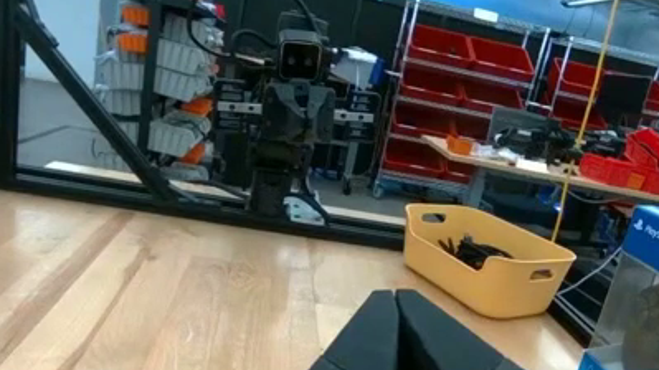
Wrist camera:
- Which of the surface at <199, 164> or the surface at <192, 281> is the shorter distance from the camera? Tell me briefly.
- Going with the surface at <192, 281>.
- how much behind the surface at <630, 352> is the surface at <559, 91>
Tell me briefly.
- About 418.6 cm further away.
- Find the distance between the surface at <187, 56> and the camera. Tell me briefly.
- I'd estimate 262.1 cm.
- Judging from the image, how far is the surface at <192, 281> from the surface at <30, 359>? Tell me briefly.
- It's about 18.7 cm.
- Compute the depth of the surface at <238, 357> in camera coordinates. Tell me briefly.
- Its depth is about 41.8 cm.
